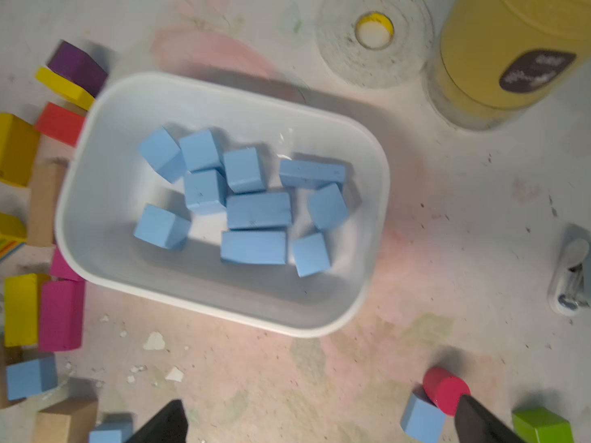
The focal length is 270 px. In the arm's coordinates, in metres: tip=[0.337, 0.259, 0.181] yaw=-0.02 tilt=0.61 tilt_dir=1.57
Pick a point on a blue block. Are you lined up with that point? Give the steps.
Blue block: at (252, 246)
Going straight down, the gripper lands at: (317, 337)
Error right in the image ~ -0.062 m
Error up in the image ~ 0.079 m
Image right, in the arm's axes = (cos(yaw), sin(yaw)) = (cos(-0.02), sin(-0.02)) = (1.000, -0.020)
Image up, in the arm's axes = (-sin(yaw), cos(yaw)) = (0.020, 1.000)
Move = error right * image right + error up * image up = -0.062 * (1.000, -0.020) + 0.079 * (0.020, 1.000) = (-0.060, 0.080) m
New position = tip + move = (0.337, 0.259) + (-0.060, 0.080) = (0.277, 0.339) m
Distance to move = sqrt((-0.060)**2 + 0.080**2) = 0.100 m
Lined up (within 0.02 m)? 0.100 >= 0.02, so no
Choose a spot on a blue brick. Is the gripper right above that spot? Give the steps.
Blue brick: at (328, 208)
Going straight down, the gripper lands at: (317, 337)
Error right in the image ~ 0.009 m
Error up in the image ~ 0.108 m
Image right, in the arm's axes = (cos(yaw), sin(yaw)) = (cos(-0.02), sin(-0.02)) = (1.000, -0.020)
Image up, in the arm's axes = (-sin(yaw), cos(yaw)) = (0.020, 1.000)
Move = error right * image right + error up * image up = 0.009 * (1.000, -0.020) + 0.108 * (0.020, 1.000) = (0.011, 0.108) m
New position = tip + move = (0.337, 0.259) + (0.011, 0.108) = (0.348, 0.367) m
Distance to move = sqrt(0.011**2 + 0.108**2) = 0.109 m
Lined up (within 0.02 m)? 0.109 >= 0.02, so no
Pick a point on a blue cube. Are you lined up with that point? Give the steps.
Blue cube: at (163, 229)
Going straight down, the gripper lands at: (317, 337)
Error right in the image ~ -0.139 m
Error up in the image ~ 0.090 m
Image right, in the arm's axes = (cos(yaw), sin(yaw)) = (cos(-0.02), sin(-0.02)) = (1.000, -0.020)
Image up, in the arm's axes = (-sin(yaw), cos(yaw)) = (0.020, 1.000)
Move = error right * image right + error up * image up = -0.139 * (1.000, -0.020) + 0.090 * (0.020, 1.000) = (-0.137, 0.093) m
New position = tip + move = (0.337, 0.259) + (-0.137, 0.093) = (0.200, 0.352) m
Distance to move = sqrt((-0.137)**2 + 0.093**2) = 0.166 m
Lined up (within 0.02 m)? 0.166 >= 0.02, so no
